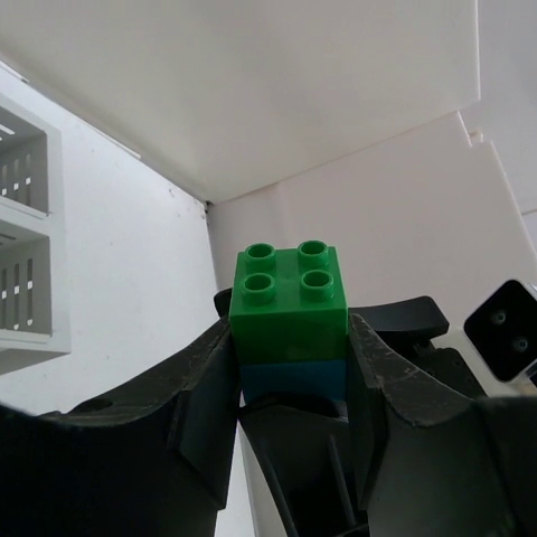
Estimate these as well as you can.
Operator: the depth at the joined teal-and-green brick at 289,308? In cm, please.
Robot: About 11.4 cm.
